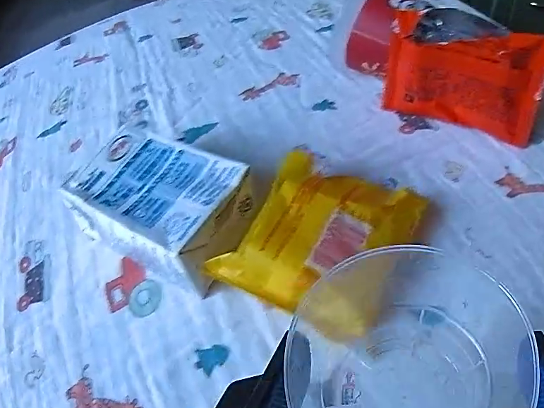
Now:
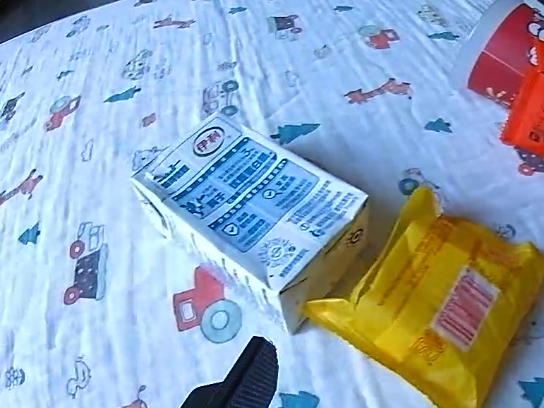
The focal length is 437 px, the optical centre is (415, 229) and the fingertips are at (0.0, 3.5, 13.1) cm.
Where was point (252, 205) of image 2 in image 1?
[156, 191]
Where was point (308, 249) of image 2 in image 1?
[200, 216]
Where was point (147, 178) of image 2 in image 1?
[72, 186]
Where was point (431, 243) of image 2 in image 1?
[304, 195]
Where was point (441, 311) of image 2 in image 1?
[316, 249]
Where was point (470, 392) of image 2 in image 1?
[356, 321]
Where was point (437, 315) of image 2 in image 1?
[312, 253]
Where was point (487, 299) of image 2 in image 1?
[359, 235]
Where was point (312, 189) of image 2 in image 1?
[203, 169]
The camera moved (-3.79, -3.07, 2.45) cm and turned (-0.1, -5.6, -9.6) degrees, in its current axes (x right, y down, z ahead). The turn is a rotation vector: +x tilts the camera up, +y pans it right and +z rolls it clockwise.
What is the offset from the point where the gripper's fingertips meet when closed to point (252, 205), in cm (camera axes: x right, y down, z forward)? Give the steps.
Match in image 1: (156, 191)
Lens distortion: too large to triangulate
Depth ~ 19.0 cm
Right of the camera ~ -7.5 cm
Down from the camera ~ -1.1 cm
Offset = (right, down, depth) - fingertips = (-7.5, -1.1, 19.0) - (0.0, 3.5, 13.1) = (-7.5, -4.6, 5.9) cm
Between the fingers? no
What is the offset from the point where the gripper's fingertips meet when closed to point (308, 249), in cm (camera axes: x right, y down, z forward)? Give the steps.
Match in image 1: (200, 216)
Lens distortion: too large to triangulate
Depth ~ 17.7 cm
Right of the camera = (x - centre x) * depth / focal length = (308 - 415) * 17.7 / 437 = -4.3 cm
Down from the camera = (y - centre y) * depth / focal length = (249 - 229) * 17.7 / 437 = 0.8 cm
Offset = (right, down, depth) - fingertips = (-4.3, 0.8, 17.7) - (0.0, 3.5, 13.1) = (-4.3, -2.7, 4.6) cm
Between the fingers? no
